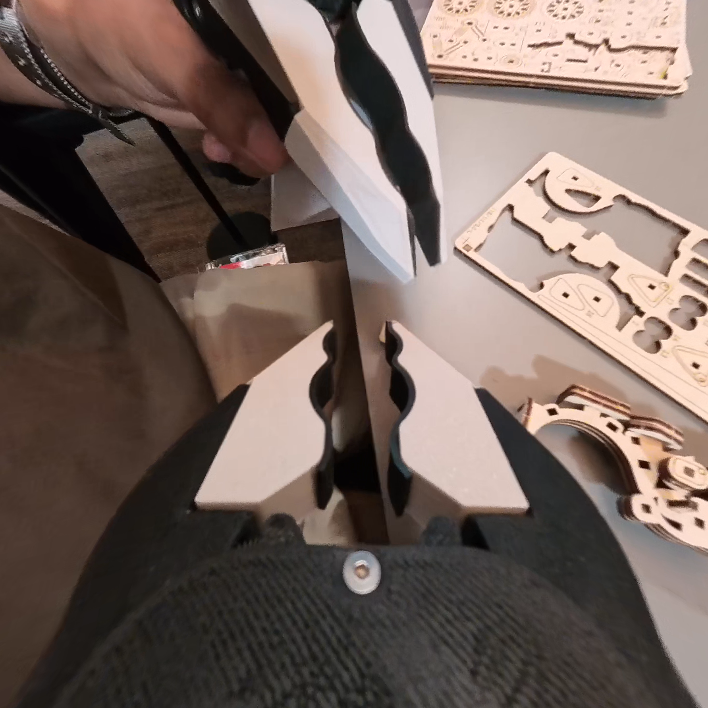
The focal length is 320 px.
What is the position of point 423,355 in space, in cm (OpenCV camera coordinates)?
(2.4, 0.0, 10.7)

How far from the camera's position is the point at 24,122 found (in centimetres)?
22.7

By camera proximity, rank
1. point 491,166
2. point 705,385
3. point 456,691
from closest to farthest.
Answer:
point 456,691
point 705,385
point 491,166

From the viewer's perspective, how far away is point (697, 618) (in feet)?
0.374

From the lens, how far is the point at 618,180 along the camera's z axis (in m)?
0.179

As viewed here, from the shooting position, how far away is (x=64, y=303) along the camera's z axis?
7.01 inches

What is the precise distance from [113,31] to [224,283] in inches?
7.38

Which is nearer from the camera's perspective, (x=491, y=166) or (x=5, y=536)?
(x=5, y=536)

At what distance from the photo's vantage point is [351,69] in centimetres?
12.0

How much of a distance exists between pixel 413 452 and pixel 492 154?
0.206m

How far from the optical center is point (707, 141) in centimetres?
18.0

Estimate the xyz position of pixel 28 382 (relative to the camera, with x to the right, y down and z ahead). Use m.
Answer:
(-0.151, 0.013, 0.155)

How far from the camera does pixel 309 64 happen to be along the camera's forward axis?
0.326 feet

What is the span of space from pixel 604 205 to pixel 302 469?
0.211m

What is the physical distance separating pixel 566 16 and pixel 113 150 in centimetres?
172.5

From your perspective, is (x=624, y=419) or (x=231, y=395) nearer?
(x=231, y=395)

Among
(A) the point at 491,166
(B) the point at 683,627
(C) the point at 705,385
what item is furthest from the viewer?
(A) the point at 491,166

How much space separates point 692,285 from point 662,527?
12.3cm

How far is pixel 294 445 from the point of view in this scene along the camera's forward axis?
0.076m

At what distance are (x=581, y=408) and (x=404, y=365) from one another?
0.304 ft

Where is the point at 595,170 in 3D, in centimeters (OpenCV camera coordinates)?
(14.4, -10.9, 18.4)

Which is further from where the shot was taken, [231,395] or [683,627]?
[683,627]

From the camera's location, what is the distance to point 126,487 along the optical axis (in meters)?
0.163
